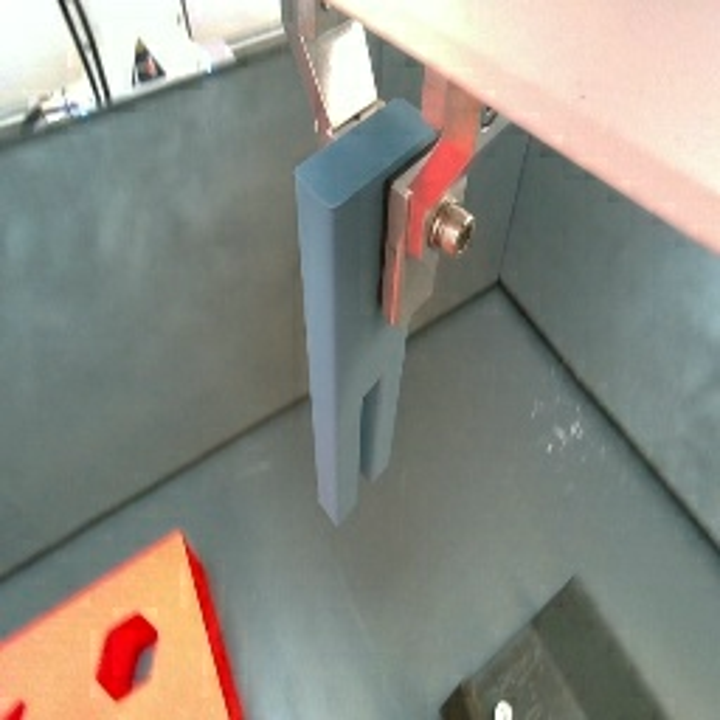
[INFO] point (299,682) camera depth: 293mm.
[INFO] point (322,547) distance from lens: 336mm.
[INFO] closer to camera (point (448,181) vs point (698,665)): Point (448,181).
[INFO] measured distance point (698,665) to point (299,682): 268mm.
[INFO] point (310,119) depth value: 371mm.
